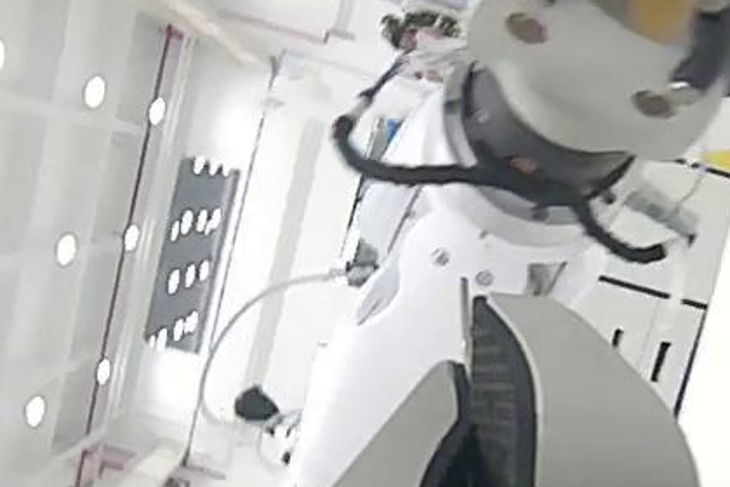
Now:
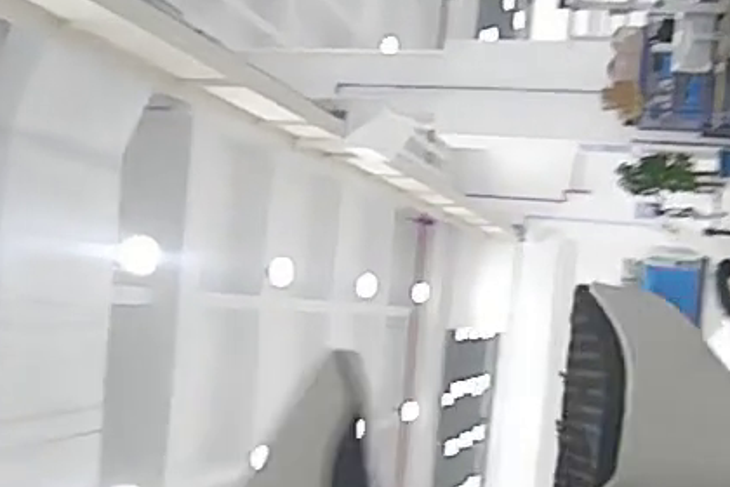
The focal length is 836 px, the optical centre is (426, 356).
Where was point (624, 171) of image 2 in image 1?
[390, 22]
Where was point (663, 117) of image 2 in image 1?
out of view
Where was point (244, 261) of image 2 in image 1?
out of view
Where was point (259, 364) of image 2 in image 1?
out of view
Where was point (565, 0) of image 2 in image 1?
out of view
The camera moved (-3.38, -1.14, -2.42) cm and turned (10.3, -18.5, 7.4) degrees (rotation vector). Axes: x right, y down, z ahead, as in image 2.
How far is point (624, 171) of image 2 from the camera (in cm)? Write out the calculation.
In image 1: (390, 22)
Lens distortion: small
Without the rotation = (390, 22) rotated by (-10.3, 18.5, -7.4) degrees = (628, 169)
Parallax in x = 628 − 624 = 4 px, too small to triangulate
Depth ≈ 634.2 cm
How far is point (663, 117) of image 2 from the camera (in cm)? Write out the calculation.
In image 1: out of view, so can't triangulate
Depth ≈ 600.0 cm
